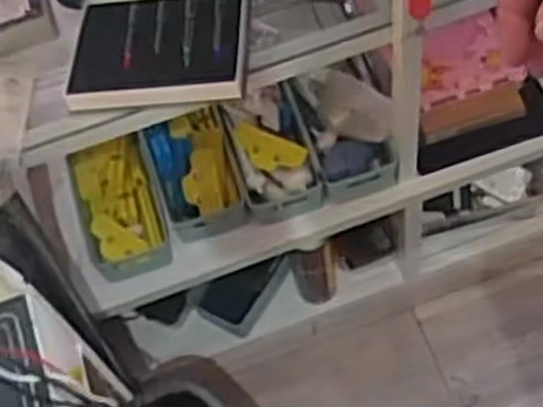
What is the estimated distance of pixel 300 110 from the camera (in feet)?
4.119

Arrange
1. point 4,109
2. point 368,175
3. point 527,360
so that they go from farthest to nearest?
1. point 527,360
2. point 368,175
3. point 4,109

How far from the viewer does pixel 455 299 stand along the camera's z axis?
4.796 ft

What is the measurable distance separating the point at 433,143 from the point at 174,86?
1.420 feet

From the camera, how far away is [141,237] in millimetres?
1236

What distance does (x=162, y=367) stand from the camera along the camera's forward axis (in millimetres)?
1420

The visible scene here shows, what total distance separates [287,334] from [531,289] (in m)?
0.398

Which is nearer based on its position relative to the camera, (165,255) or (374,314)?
(165,255)

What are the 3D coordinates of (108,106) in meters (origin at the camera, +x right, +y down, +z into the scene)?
(-0.170, -0.102, 0.969)

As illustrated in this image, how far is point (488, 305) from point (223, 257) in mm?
487

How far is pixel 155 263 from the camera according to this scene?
119.0 cm

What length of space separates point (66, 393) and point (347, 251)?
0.783m

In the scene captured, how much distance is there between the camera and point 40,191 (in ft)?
4.098

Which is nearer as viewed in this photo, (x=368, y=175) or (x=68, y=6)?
(x=68, y=6)

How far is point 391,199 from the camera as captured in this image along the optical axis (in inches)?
48.11

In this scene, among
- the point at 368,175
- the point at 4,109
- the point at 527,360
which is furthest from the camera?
the point at 527,360

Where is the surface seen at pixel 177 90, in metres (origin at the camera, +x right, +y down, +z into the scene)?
(-0.096, -0.116, 0.952)

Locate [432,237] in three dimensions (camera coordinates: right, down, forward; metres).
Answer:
(0.253, 0.053, 1.438)

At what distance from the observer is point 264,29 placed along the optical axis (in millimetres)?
1367

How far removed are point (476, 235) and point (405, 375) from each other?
0.825 feet

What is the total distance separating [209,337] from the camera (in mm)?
1428

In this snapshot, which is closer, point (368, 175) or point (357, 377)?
point (368, 175)

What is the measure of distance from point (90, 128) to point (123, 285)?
0.285 metres
